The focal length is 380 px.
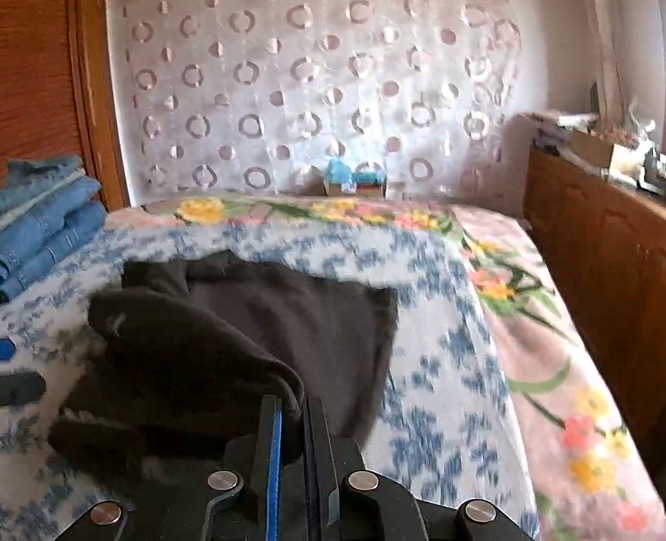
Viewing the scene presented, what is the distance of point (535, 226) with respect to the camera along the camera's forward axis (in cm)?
185.2

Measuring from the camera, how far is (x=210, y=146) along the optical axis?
2081 mm

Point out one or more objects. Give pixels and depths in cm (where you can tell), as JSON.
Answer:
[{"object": "folded jeans", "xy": [29, 226], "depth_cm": 37.8}, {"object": "bed", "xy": [447, 385], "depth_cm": 26.3}, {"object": "black pants", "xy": [231, 342]}]

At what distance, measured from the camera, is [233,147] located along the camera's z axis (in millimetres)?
2079

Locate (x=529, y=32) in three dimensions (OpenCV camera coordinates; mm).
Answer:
(1085, -1307, 1590)

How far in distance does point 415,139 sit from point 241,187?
101.7 centimetres

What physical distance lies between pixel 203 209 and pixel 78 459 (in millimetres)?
1274

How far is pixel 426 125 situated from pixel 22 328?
198.8 cm

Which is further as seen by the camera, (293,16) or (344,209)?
(293,16)

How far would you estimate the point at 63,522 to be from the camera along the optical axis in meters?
0.144

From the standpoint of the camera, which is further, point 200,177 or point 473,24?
point 200,177

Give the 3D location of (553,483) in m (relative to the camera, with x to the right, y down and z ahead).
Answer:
(0.310, 0.271, 0.403)

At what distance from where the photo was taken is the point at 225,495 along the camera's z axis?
66 mm

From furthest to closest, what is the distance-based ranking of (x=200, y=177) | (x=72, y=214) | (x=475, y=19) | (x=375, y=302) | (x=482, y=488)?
(x=200, y=177) → (x=475, y=19) → (x=72, y=214) → (x=375, y=302) → (x=482, y=488)

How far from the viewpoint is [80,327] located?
0.312m

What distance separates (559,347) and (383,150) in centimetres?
156.9

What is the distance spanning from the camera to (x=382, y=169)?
2.066 meters

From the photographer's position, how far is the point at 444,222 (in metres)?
1.330
